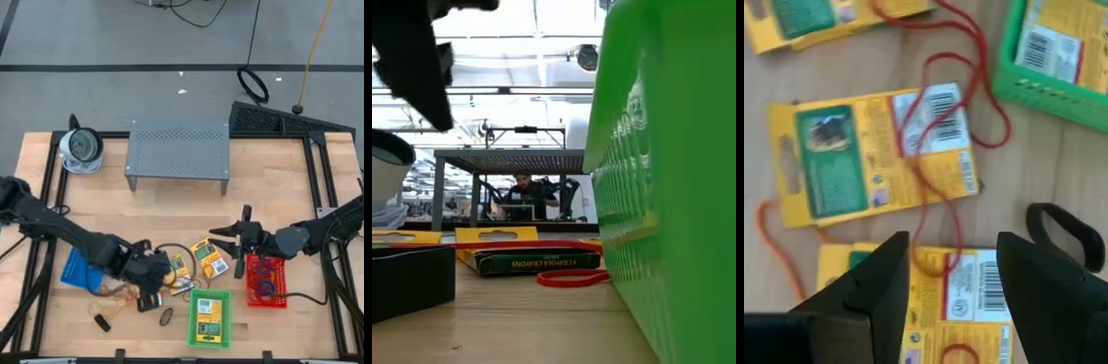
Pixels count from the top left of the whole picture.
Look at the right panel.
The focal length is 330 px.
Q1. How much must you move, and which ways, to put your fingers on the yellow crayon box at pixel 932,289? Tell me briefly.
A1. Shift 0.2 inches to the left, 2.4 inches down and 2.2 inches forward.

Q2. Looking through the gripper camera, what's the vertical distance between the gripper's aim line and the green basket at pixel 1084,105? Tell me briefly.
A2. It's 1.4 inches up.

Q3. left shift needed to align gripper with the green basket at pixel 1084,105? True or false?
A3. false

Q4. Is the gripper currently to the right of the black clip at pixel 1063,233, so that it must move left? True or false?
A4. false

